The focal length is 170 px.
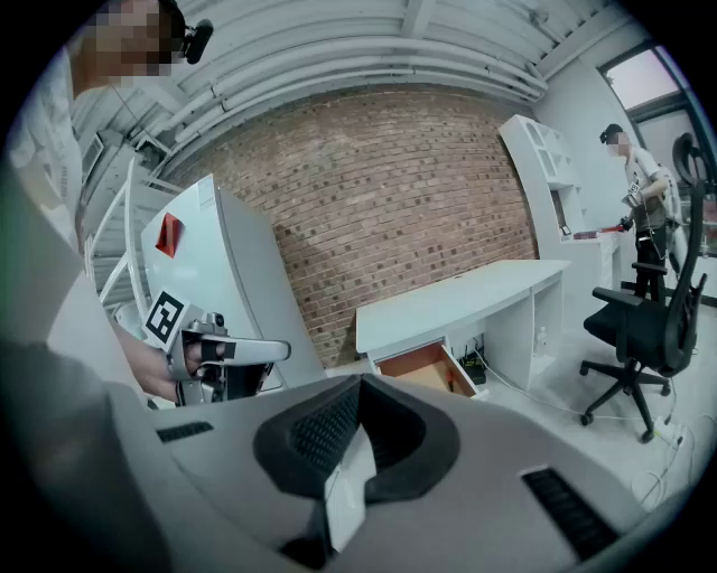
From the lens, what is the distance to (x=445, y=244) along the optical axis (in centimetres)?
113.8

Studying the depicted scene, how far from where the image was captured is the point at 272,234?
3.233ft

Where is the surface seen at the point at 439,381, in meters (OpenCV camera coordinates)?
(0.321, 0.372, 0.610)

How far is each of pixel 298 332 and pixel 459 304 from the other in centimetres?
84.9

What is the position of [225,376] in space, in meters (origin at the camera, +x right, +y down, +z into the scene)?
(-0.194, 0.124, 0.190)

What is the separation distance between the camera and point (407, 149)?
1.030 metres

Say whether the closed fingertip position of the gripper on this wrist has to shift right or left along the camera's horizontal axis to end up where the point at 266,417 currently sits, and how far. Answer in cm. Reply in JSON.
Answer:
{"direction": "left", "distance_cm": 2.9}

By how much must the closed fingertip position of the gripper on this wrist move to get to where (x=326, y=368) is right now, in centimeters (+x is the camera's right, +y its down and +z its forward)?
(-25.4, 54.4, 110.0)

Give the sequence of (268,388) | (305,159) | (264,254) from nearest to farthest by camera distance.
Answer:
(268,388), (264,254), (305,159)

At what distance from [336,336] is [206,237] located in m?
0.954

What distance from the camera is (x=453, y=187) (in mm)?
1085

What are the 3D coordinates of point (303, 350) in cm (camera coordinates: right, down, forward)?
(-32.9, 34.6, 90.7)

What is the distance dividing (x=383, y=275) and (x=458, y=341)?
29.58 inches

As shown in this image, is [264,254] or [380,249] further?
[380,249]

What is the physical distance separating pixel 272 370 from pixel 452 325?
67.4 cm

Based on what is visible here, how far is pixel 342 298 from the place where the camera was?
1.142m

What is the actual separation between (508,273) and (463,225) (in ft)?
1.678

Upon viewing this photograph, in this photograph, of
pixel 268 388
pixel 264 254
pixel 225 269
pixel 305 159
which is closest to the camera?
pixel 225 269

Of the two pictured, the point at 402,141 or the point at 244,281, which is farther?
the point at 402,141

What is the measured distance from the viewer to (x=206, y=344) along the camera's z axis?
0.546ft

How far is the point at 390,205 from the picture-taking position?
108.1cm

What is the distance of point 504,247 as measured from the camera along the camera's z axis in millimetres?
1173

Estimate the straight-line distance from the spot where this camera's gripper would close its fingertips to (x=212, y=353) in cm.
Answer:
19.6

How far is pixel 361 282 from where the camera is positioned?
1137 mm

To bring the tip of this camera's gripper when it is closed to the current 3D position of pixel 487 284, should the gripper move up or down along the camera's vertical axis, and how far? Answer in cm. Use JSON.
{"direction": "up", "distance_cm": 8.1}

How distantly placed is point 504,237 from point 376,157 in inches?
48.37

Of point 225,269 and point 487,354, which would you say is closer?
point 225,269
